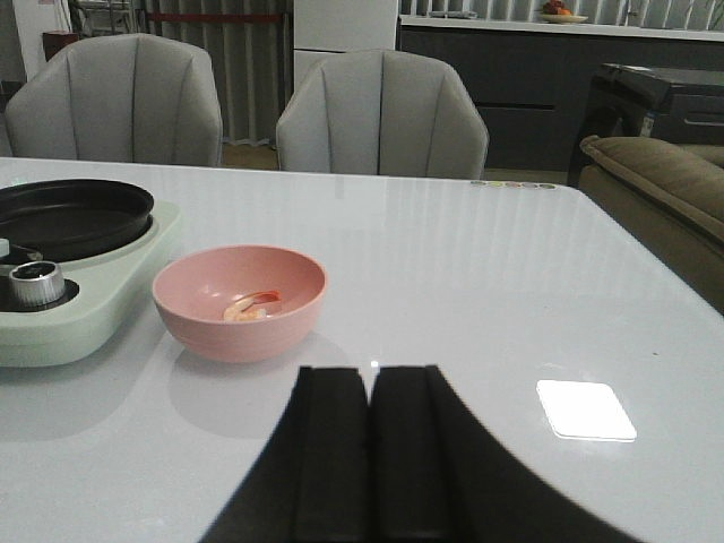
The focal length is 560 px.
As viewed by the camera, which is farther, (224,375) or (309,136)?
(309,136)

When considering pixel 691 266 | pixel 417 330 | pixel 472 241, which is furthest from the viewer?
pixel 691 266

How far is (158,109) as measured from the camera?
130.9 cm

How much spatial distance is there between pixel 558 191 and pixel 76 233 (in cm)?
68.9

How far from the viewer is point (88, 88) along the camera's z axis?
1.305 m

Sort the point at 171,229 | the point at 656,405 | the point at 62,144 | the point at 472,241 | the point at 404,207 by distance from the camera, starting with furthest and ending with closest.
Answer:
the point at 62,144, the point at 404,207, the point at 472,241, the point at 171,229, the point at 656,405

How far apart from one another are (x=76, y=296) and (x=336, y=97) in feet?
3.250

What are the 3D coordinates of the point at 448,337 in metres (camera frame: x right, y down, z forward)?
(0.077, 0.068, 0.479)

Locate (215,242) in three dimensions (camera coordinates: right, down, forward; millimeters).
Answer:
(-165, -18, 643)

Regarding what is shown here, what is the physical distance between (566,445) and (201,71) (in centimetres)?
117.2

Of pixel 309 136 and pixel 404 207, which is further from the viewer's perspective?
pixel 309 136

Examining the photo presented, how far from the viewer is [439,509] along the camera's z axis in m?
0.073

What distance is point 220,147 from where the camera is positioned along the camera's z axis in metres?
1.240

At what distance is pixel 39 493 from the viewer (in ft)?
1.030

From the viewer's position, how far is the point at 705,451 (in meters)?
0.368

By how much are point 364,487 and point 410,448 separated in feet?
0.042

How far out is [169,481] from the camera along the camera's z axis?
1.070 ft

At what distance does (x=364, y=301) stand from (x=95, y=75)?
3.595 feet

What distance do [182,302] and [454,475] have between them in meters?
0.399

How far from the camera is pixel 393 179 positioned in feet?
2.985

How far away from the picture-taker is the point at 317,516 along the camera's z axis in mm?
70

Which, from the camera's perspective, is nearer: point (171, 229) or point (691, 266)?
point (171, 229)

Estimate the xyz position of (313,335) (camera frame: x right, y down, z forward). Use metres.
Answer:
(-0.038, 0.065, 0.471)
